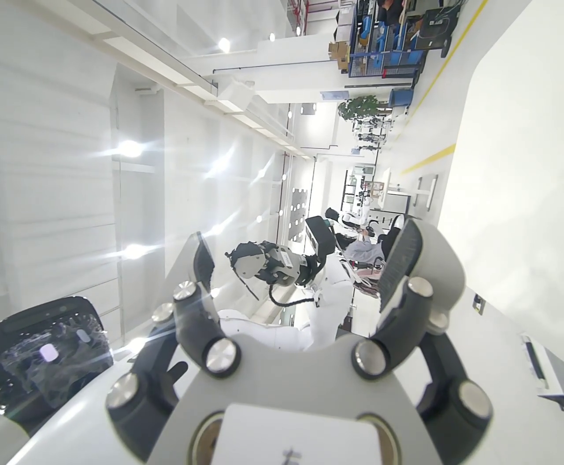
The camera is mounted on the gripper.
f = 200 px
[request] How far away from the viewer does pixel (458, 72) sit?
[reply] 7.8 feet
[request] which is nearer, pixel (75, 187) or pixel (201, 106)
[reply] Pixel (75, 187)
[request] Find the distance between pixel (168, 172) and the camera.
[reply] 15.6 feet
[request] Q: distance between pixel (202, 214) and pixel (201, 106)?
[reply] 9.5 feet
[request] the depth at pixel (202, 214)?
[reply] 18.3 feet
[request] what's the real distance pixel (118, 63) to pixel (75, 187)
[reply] 8.7 feet
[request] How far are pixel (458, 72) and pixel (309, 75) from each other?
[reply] 10.3 feet
